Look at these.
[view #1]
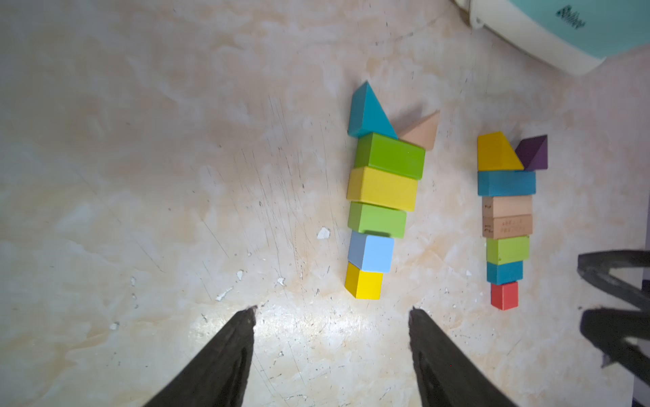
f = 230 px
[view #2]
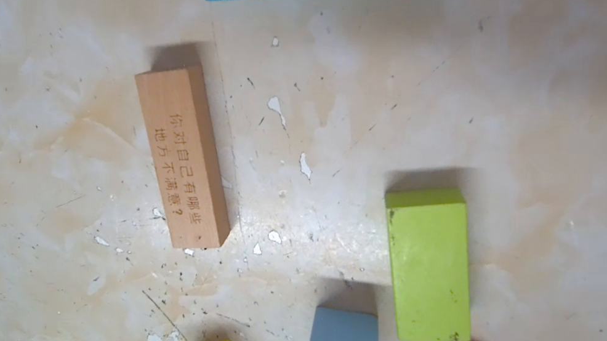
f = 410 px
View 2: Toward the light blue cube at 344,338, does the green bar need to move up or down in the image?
down
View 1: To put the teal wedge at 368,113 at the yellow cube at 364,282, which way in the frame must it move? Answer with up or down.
down
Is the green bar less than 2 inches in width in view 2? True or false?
true
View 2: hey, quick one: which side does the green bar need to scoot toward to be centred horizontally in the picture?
left
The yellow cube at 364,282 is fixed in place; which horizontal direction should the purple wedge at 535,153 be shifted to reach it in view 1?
left
